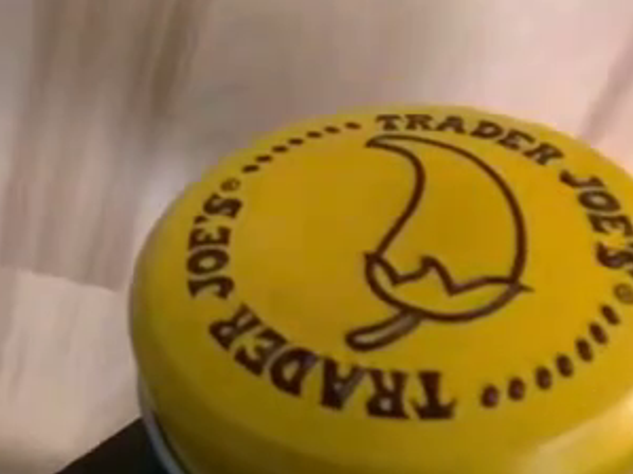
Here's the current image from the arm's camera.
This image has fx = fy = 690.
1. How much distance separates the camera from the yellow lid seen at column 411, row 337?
59 mm.
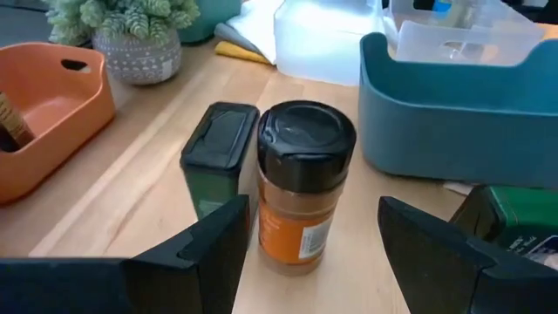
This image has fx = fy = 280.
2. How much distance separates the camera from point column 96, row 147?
267 mm.
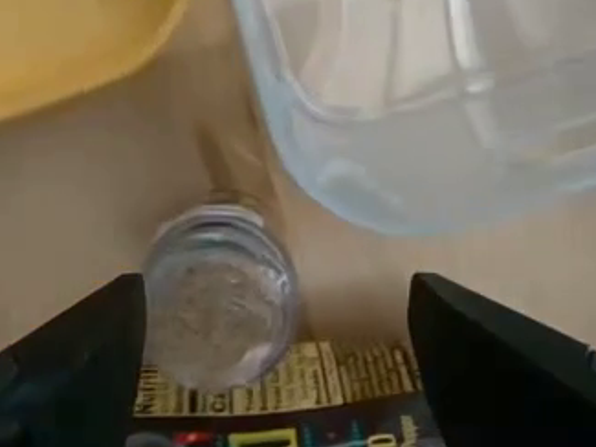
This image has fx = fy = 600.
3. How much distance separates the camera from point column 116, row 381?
72 mm.
